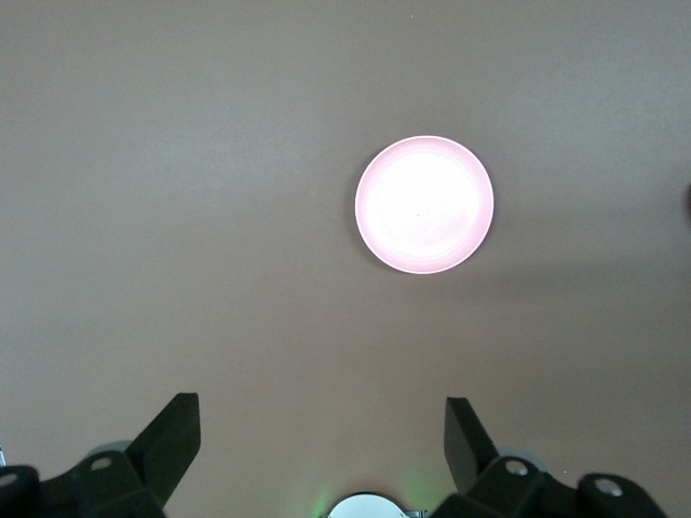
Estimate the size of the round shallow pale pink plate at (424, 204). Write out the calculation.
True size ≈ 20.1 cm
Opposite edges: (354, 204), (493, 204)
Size in pixels = 493 - 354 = 139 px
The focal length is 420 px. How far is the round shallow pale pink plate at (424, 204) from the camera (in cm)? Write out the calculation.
Distance = focal length * true size / size in pixels = 420 * 20.1 / 139 = 60.7 cm
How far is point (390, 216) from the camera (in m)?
0.622
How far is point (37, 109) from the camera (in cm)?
62.8
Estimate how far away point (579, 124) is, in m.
0.595
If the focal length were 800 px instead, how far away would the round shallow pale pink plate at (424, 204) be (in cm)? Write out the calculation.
Distance = focal length * true size / size in pixels = 800 * 20.1 / 139 = 115.7 cm
